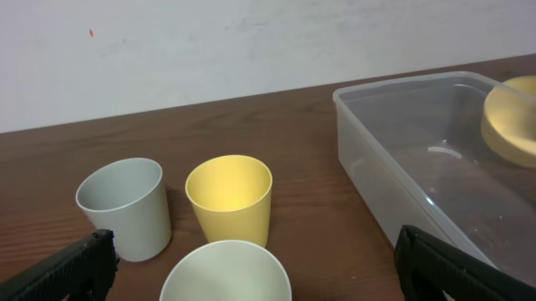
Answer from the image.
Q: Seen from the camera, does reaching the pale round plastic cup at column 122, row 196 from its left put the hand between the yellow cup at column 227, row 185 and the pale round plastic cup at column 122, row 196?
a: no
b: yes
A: a: no
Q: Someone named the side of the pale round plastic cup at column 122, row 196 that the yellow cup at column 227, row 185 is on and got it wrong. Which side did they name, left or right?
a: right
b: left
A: b: left
